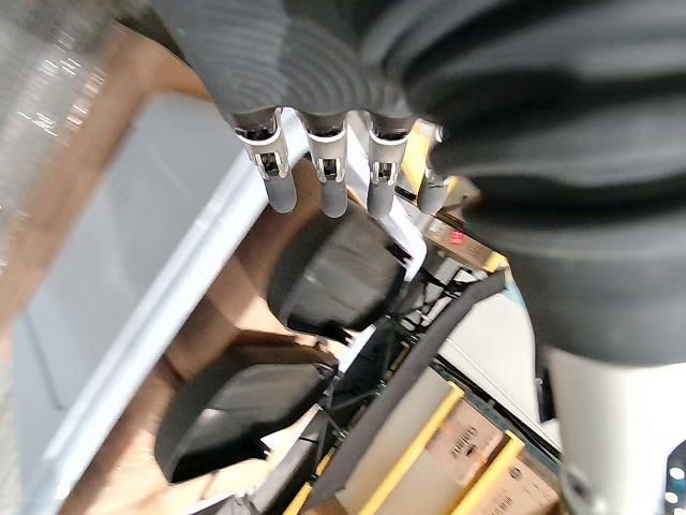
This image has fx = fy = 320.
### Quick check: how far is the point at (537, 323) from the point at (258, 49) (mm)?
I'd say 86 millimeters.

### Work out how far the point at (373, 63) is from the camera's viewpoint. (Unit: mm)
66 millimeters or so.

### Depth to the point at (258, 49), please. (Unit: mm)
Estimated at 70 millimeters.

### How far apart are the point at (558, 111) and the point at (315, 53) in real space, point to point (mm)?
Roughly 49 millimeters in a straight line.

